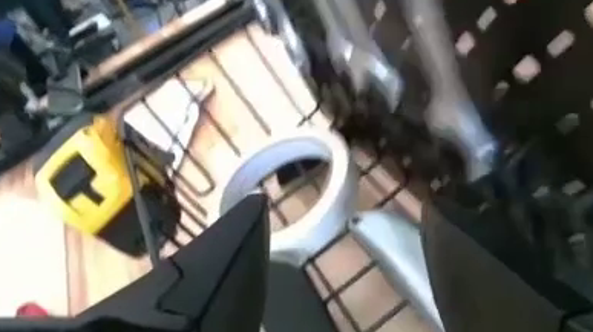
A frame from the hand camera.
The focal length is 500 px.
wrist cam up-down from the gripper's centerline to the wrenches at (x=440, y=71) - 0.5 in up
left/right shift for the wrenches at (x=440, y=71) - 1.7 in to the right
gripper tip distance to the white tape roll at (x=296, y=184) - 10.7 in
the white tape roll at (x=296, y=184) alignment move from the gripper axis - 0.6 in to the left; 4.4 in down
